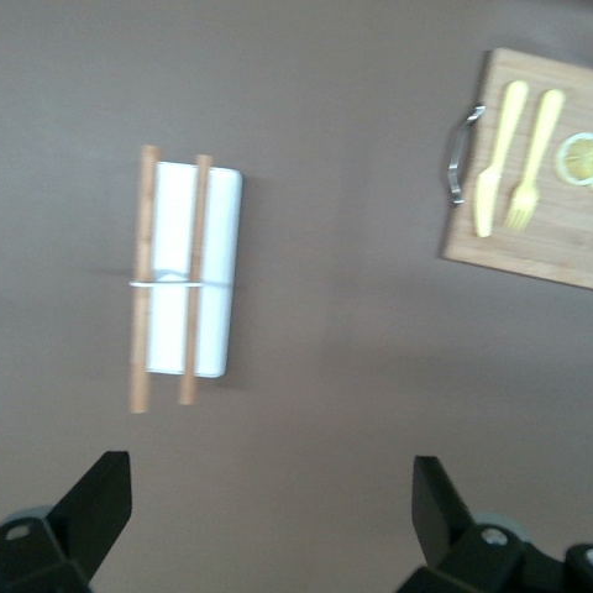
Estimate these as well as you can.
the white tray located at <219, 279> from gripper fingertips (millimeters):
398
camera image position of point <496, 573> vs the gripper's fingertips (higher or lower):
lower
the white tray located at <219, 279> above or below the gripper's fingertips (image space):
above
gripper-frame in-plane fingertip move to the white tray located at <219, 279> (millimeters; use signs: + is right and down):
(-85, -54)
